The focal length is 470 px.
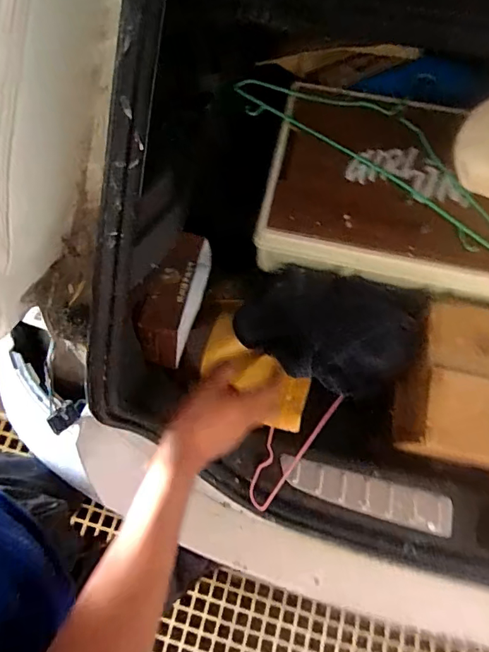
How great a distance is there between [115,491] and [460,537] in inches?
19.73

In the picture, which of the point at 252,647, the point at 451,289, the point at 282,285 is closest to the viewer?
the point at 252,647

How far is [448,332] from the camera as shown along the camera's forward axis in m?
0.659

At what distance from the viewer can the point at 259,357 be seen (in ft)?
2.391

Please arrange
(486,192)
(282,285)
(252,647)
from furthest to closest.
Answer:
1. (282,285)
2. (486,192)
3. (252,647)

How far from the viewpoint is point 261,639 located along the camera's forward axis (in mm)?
526

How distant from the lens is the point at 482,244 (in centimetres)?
63.2

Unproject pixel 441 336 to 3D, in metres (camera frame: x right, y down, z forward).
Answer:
(0.275, 0.010, 0.656)

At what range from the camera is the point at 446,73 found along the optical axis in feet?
2.250

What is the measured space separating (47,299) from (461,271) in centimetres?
52.1

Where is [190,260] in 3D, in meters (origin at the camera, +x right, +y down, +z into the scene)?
(-0.089, -0.112, 0.758)

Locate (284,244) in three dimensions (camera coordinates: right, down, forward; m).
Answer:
(0.057, -0.120, 0.657)

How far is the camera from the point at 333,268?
27.89 inches

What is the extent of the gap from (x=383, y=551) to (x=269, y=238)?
1.550 ft

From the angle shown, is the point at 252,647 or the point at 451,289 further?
the point at 451,289

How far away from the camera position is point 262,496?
0.728m

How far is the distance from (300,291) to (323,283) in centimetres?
3.7

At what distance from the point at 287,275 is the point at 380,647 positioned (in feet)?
1.559

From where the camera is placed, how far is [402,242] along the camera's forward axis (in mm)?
638

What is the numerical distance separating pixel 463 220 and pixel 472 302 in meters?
0.125

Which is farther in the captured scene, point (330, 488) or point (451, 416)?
point (330, 488)

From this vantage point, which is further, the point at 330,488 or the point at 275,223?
the point at 330,488

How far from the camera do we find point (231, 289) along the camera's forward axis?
78.0 centimetres
